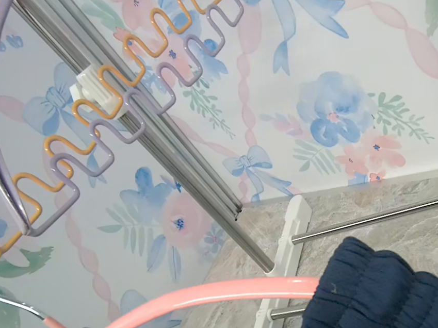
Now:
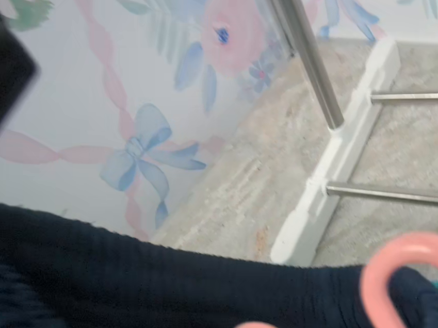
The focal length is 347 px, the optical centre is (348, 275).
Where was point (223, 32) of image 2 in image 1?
[179, 221]
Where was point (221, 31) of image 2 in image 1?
[178, 221]
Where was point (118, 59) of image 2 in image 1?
[102, 266]
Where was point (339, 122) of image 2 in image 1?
[270, 266]
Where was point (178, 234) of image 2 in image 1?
out of view
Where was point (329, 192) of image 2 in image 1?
[274, 317]
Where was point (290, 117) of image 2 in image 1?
[240, 267]
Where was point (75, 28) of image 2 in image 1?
[70, 257]
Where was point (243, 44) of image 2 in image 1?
[196, 224]
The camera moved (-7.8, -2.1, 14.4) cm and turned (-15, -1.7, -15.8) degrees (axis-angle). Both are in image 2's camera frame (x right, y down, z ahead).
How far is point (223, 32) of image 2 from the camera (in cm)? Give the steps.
Same point in image 1: (179, 221)
Lens distortion: small, but non-square pixels can throw off triangulation
Estimated depth ≈ 62.5 cm
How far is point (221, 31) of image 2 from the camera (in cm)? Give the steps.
Same point in image 1: (178, 221)
Lens distortion: small, but non-square pixels can throw off triangulation
Estimated depth ≈ 62.2 cm
